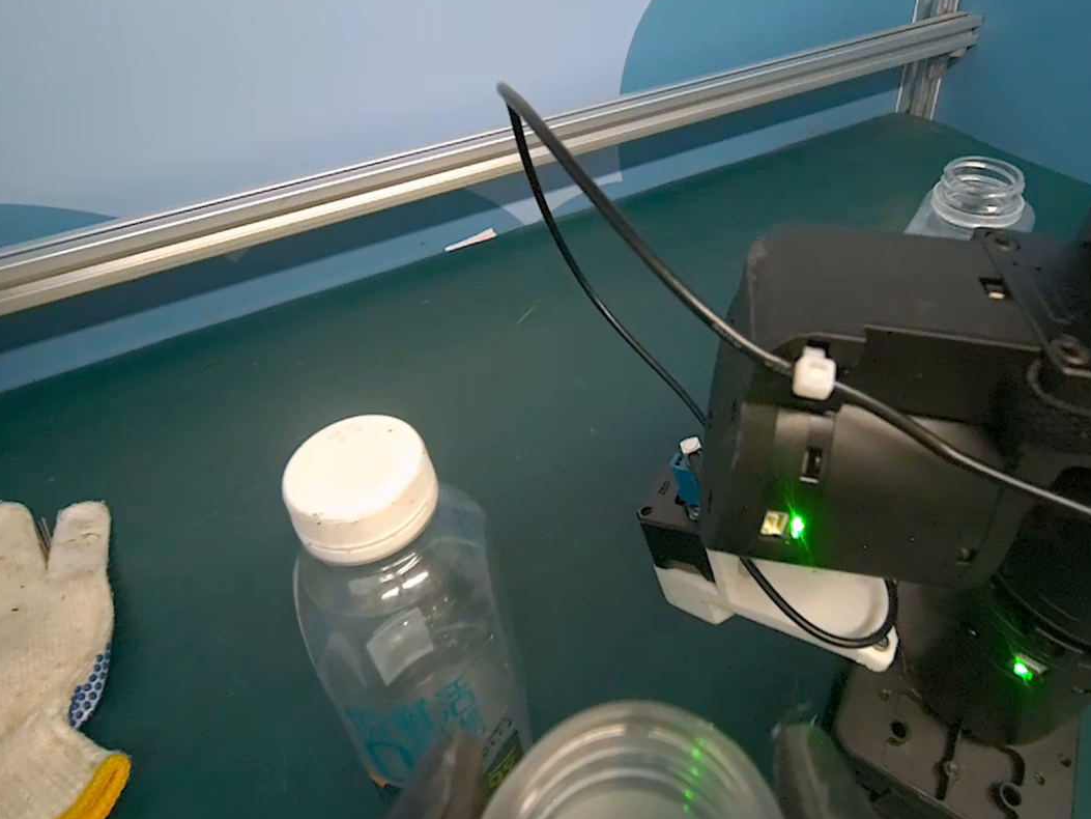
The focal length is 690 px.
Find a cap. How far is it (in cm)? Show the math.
Location: (356, 473)
Edges: (333, 424), (387, 556)
Apparent size = √((387 − 333)² + (556 − 424)²) = 143 px
Actual size ≈ 3.6 cm
Depth = focal length × actual size / apparent size = 690 × 3.6 / 143 = 17.4 cm
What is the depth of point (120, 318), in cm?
50.7
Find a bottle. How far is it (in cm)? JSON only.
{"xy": [404, 624], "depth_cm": 18.1}
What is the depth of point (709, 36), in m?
0.660
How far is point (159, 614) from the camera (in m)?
0.335
